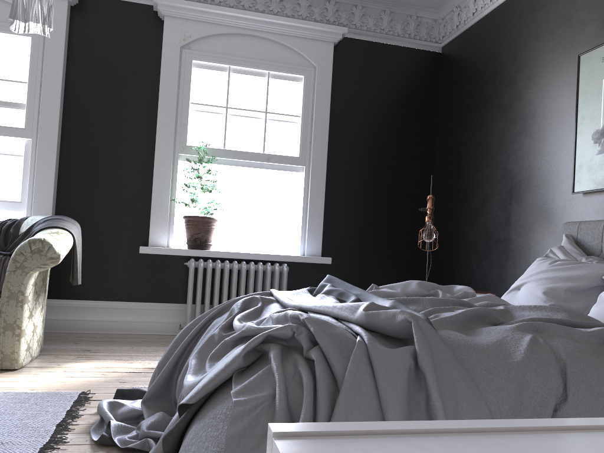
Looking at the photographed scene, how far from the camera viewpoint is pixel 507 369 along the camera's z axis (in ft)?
5.93

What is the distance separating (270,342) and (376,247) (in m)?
4.42

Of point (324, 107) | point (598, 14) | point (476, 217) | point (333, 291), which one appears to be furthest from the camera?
point (324, 107)

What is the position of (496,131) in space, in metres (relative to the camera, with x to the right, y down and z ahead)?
(1.90, -1.03, 5.11)

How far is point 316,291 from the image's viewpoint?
2993 millimetres

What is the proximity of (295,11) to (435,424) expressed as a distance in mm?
6226

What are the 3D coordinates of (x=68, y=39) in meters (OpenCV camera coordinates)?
(-2.39, -2.02, 5.34)

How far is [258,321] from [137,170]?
368cm

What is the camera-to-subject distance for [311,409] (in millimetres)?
1490

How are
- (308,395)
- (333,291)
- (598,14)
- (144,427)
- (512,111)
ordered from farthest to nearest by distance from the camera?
(512,111), (598,14), (333,291), (144,427), (308,395)

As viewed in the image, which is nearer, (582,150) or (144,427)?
(144,427)

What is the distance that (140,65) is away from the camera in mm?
5497

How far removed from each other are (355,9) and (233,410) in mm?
5523

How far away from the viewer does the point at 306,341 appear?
1735 millimetres

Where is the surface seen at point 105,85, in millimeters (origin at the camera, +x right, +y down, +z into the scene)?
(-2030, -1564, 5412)

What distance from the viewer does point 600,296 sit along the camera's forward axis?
2776 mm

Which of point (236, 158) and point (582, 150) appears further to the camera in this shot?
point (236, 158)

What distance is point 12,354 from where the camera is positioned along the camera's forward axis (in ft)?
12.0

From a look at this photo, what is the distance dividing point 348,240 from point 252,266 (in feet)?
4.13

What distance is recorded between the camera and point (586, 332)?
211cm

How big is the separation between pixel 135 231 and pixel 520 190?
3795 millimetres

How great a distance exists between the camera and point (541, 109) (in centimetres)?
449

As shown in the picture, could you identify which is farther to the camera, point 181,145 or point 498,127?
point 181,145
